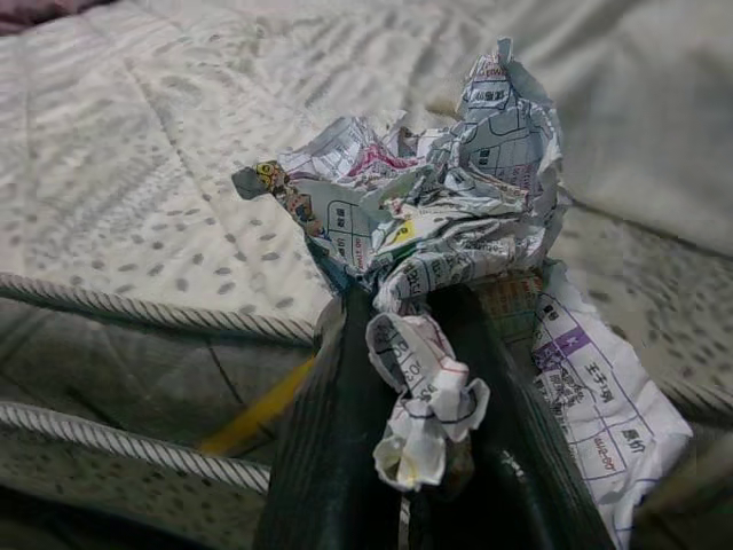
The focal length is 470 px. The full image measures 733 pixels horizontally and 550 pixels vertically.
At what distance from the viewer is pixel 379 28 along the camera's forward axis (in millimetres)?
565

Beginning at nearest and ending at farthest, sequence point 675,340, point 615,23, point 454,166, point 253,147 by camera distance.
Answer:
point 454,166, point 675,340, point 615,23, point 253,147

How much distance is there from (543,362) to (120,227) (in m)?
0.241

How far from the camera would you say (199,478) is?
0.220 metres

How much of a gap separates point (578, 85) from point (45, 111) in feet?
1.447

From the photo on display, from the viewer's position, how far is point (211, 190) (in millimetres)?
284

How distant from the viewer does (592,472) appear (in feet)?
0.275

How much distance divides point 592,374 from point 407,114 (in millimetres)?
302

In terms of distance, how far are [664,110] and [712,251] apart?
6.6 cm

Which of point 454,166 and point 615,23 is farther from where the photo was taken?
point 615,23

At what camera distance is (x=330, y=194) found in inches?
3.69

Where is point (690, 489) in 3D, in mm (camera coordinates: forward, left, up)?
(156, -109, -73)

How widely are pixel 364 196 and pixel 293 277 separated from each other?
0.125 metres

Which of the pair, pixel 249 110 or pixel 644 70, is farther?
pixel 249 110

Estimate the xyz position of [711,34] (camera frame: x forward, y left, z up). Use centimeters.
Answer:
(18.1, -13.5, 9.3)

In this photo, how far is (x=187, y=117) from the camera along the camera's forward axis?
1.250 feet

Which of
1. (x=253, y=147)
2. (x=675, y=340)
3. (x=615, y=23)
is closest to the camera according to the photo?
(x=675, y=340)

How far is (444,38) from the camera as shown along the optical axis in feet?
1.689

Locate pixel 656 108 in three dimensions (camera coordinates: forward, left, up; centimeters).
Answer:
(20.1, -12.7, 7.2)

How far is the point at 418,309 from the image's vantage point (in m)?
0.074

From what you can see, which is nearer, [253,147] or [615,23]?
[615,23]

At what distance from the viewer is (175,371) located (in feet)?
0.668

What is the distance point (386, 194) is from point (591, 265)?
0.147m
